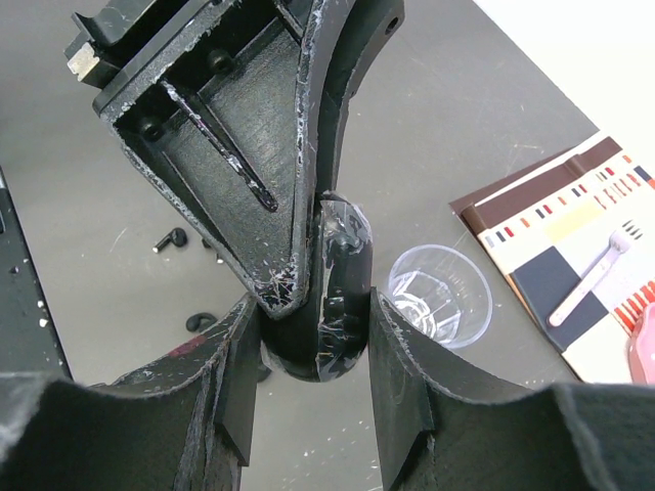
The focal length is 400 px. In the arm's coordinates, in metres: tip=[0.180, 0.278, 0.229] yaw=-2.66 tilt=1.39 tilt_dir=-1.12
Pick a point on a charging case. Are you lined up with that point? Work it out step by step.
Charging case: pixel (343, 266)
Going straight down, the gripper lands at: (317, 303)
Gap right in the picture ≈ 0.004 m
Gap up in the picture ≈ 0.004 m
Picture right, in the arm's axes = (cos(yaw), sin(yaw)) = (cos(-2.66), sin(-2.66)) = (-0.886, -0.463)
Picture up, in the arm's axes = (-sin(yaw), cos(yaw)) = (0.463, -0.886)
Move = gap right * picture right + gap up * picture up = 0.004 * (-0.886, -0.463) + 0.004 * (0.463, -0.886) = (-0.002, -0.005) m
Target = tip + move = (0.180, 0.278) + (-0.002, -0.005) = (0.178, 0.273) m
Distance to move = sqrt((-0.002)^2 + (-0.005)^2) = 0.005 m
Lined up (within 0.02 m)? 0.005 < 0.02, so yes
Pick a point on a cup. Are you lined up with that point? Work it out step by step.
Cup: pixel (440, 297)
Going straight down, the gripper lands at: (317, 303)
Gap right in the picture ≈ 0.144 m
Gap up in the picture ≈ 0.085 m
Picture right, in the arm's axes = (cos(yaw), sin(yaw)) = (cos(-2.66), sin(-2.66)) = (-0.886, -0.463)
Picture up, in the arm's axes = (-sin(yaw), cos(yaw)) = (0.463, -0.886)
Move = gap right * picture right + gap up * picture up = 0.144 * (-0.886, -0.463) + 0.085 * (0.463, -0.886) = (-0.088, -0.142) m
Target = tip + move = (0.180, 0.278) + (-0.088, -0.142) = (0.092, 0.136) m
Distance to move = sqrt((-0.088)^2 + (-0.142)^2) = 0.167 m
Lined up (within 0.02 m)? 0.167 >= 0.02, so no
